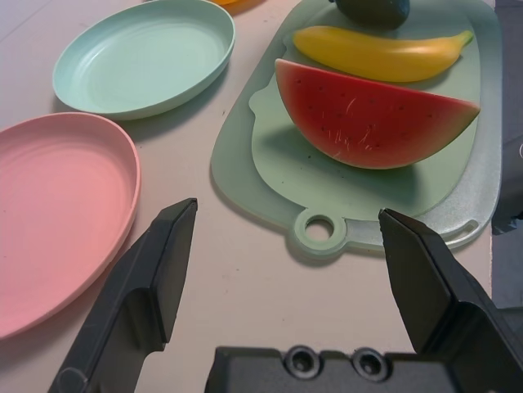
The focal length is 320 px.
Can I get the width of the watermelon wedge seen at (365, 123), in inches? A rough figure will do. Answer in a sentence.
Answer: A grasp on the watermelon wedge seen at (365, 123) requires a jaw opening of about 2 inches.
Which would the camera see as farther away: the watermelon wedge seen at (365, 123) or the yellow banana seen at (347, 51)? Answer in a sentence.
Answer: Of the watermelon wedge seen at (365, 123) and the yellow banana seen at (347, 51), the one sitting further away is the yellow banana.
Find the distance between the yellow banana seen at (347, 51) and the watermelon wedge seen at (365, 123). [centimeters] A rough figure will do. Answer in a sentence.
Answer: A string stretched from the yellow banana seen at (347, 51) to the watermelon wedge seen at (365, 123) would measure 11 centimeters.
